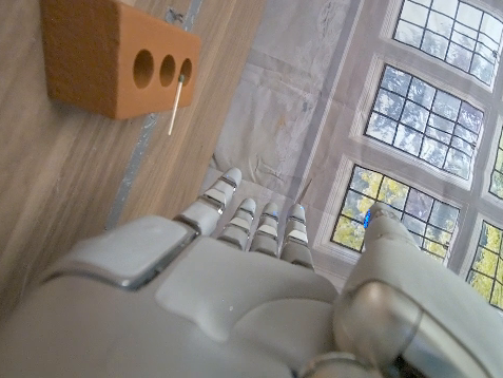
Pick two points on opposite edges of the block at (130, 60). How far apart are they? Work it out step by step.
Real size: about 10.3 cm
Endpoints: (44, 60), (198, 60)
Size in the image = 198 - 44 = 154 px
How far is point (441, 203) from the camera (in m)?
0.534
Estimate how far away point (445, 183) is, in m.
0.539
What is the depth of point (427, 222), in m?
0.527
